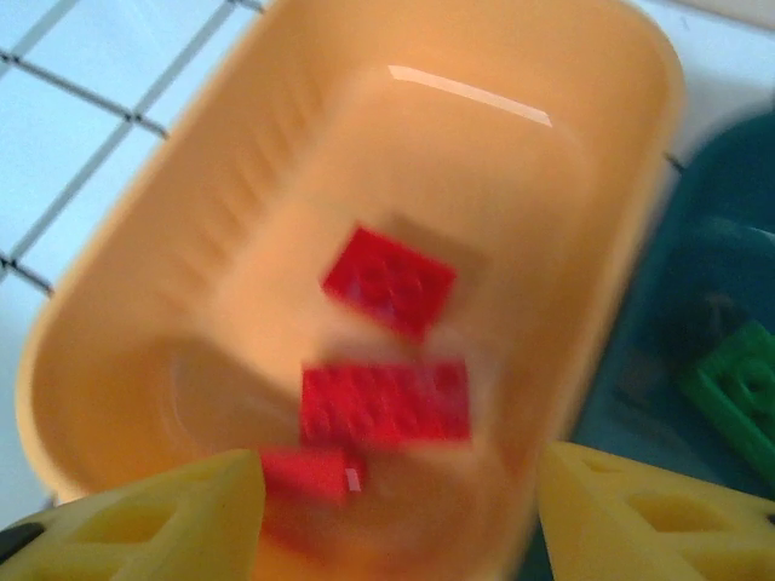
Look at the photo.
[INFO] finger-to-green face brick located at (730, 384) gap: 14.5cm.
